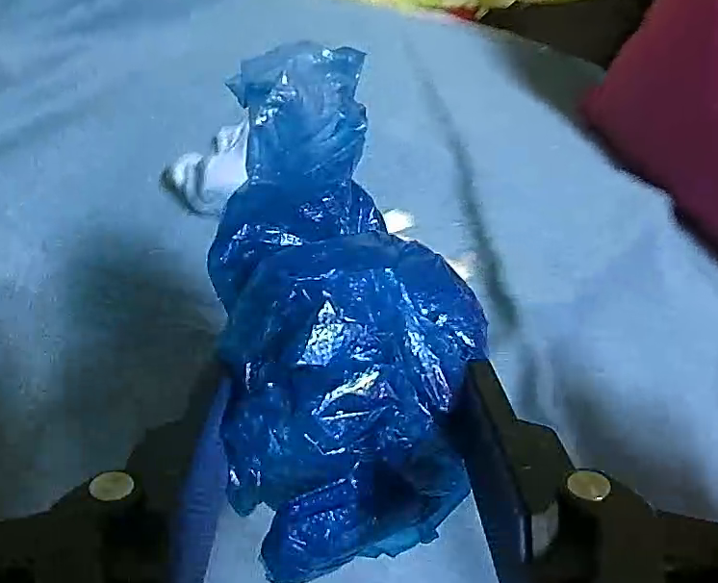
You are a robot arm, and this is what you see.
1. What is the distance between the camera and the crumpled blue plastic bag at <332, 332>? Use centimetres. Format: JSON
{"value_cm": 10.6}
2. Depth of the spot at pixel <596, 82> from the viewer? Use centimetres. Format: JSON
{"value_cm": 67.3}
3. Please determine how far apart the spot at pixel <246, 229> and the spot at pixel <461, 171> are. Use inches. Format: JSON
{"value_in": 11.4}
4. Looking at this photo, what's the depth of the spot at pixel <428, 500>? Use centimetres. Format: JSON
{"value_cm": 11.3}
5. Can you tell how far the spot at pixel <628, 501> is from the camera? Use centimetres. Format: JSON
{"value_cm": 7.7}
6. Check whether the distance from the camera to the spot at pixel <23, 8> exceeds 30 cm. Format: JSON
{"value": true}
